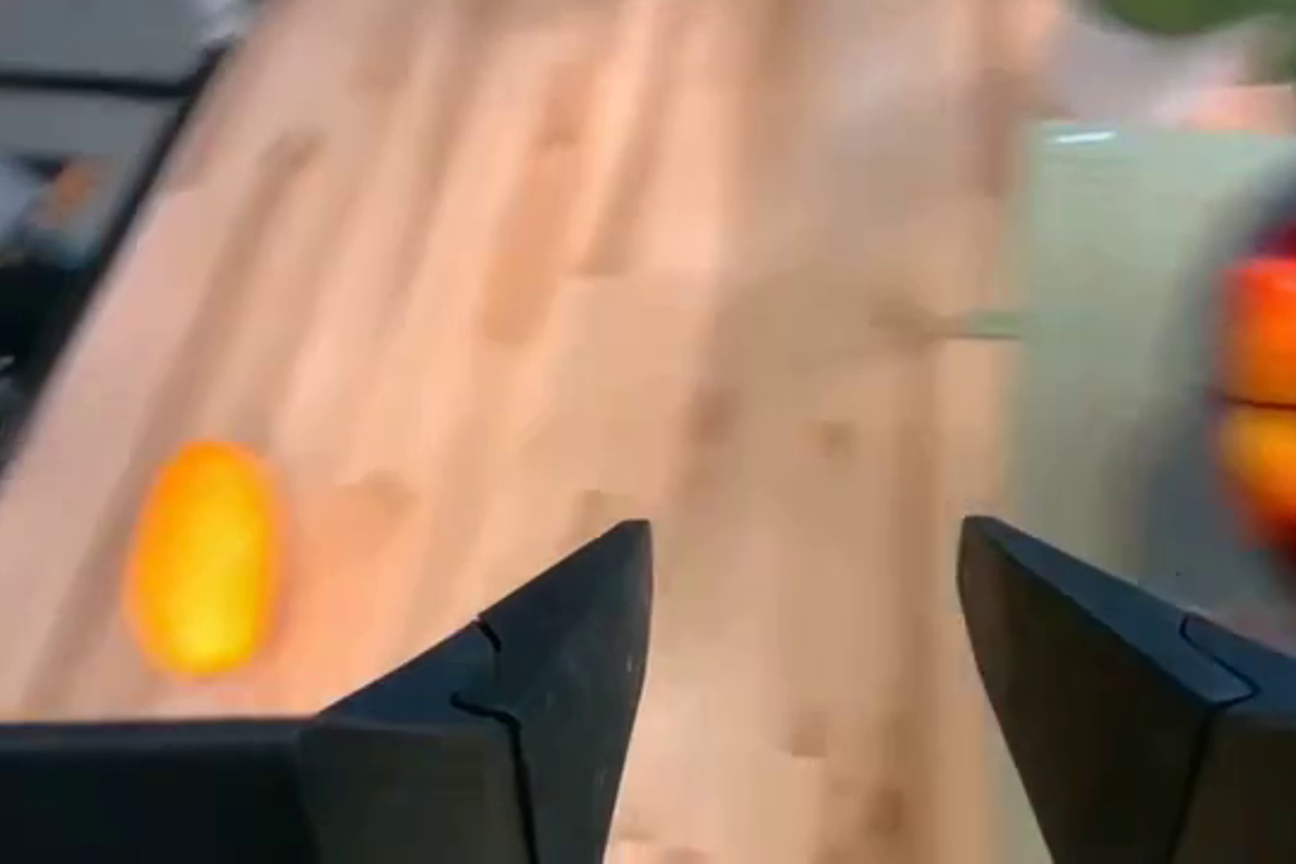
the orange oval fruit at [202, 567] maximum length: 0.110 meters
